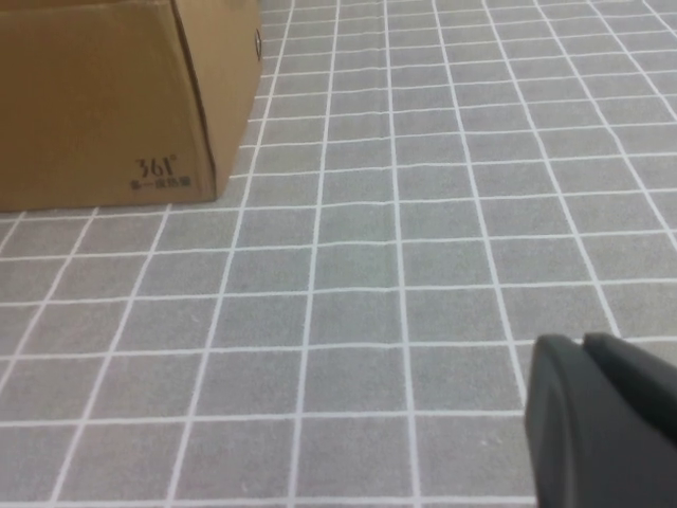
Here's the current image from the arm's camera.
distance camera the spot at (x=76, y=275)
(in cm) 36.3 centimeters
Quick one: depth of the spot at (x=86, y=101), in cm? 36.3 centimeters
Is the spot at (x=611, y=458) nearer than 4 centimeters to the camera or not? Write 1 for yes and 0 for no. 0
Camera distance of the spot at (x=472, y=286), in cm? 33.0 centimeters
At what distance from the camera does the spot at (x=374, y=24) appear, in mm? 624 millimeters
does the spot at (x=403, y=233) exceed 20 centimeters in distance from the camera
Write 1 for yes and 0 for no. 1
